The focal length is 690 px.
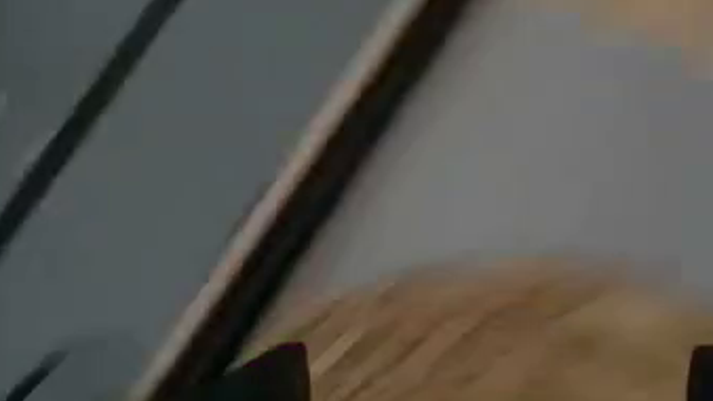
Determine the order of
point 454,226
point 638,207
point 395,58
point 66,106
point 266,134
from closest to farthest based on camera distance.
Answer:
1. point 638,207
2. point 454,226
3. point 395,58
4. point 266,134
5. point 66,106

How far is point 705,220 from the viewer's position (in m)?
0.31

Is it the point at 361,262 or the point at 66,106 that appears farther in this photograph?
the point at 66,106

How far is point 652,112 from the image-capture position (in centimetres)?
33.8

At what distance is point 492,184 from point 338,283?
0.10 metres

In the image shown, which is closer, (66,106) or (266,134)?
(266,134)

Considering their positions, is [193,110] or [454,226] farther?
[193,110]

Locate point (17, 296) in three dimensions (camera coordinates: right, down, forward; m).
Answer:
(-0.694, 0.203, 1.503)

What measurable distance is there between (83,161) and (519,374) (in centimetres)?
141.9

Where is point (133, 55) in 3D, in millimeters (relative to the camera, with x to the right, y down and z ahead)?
(-484, -316, 1628)

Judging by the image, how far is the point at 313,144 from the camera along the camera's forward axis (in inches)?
15.04

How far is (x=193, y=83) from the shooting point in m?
1.53

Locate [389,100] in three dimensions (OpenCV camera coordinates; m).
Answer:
(0.019, -0.054, 0.382)

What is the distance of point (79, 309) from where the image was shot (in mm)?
1445

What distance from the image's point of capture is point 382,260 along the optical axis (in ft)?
1.18

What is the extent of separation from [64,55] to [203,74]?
0.38 m

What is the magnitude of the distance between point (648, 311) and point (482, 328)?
7.8 centimetres

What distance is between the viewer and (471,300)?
32.6 cm

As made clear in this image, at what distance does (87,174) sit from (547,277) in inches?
54.74

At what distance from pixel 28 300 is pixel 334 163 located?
1.32 m

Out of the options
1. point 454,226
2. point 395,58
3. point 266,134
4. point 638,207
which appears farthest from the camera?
point 266,134

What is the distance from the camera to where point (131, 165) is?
151.4 cm

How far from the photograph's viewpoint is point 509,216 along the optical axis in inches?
13.56
